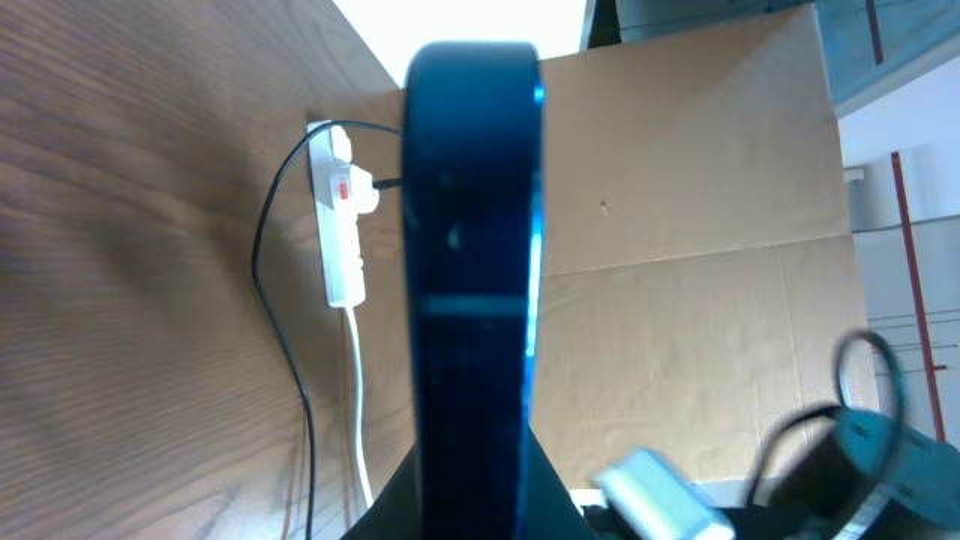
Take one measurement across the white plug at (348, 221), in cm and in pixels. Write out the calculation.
True size ≈ 19.9 cm
Opposite edges: (337, 126), (359, 302)
Size in pixels = √((359 − 337)² + (302 − 126)²) = 177 px
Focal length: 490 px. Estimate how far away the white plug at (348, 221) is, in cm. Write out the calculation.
Distance from the camera = focal length × true size / size in pixels = 490 × 19.9 / 177 = 55.1 cm
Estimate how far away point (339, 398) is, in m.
0.54
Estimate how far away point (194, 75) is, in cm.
36.1
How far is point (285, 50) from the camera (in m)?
0.51
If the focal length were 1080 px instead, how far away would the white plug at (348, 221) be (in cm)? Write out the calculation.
Distance from the camera = focal length × true size / size in pixels = 1080 × 19.9 / 177 = 121.4 cm
